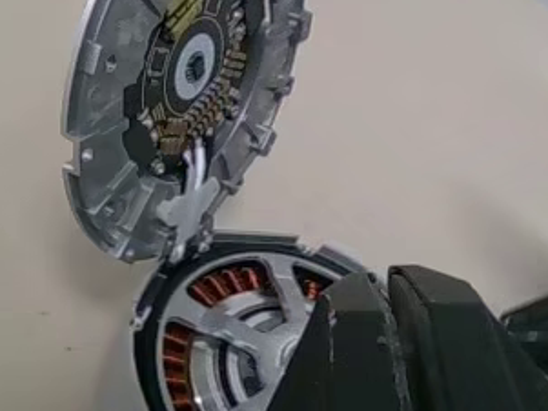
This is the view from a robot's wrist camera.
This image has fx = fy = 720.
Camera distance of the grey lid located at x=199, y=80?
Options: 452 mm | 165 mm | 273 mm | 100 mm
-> 165 mm
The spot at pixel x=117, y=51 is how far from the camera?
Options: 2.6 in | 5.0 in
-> 5.0 in
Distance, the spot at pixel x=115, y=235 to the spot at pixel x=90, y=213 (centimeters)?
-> 1.2 cm
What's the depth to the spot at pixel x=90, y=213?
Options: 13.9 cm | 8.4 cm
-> 13.9 cm
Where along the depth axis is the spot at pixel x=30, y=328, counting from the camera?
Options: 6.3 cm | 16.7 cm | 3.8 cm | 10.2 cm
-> 16.7 cm
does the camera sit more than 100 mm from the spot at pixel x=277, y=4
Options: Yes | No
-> Yes
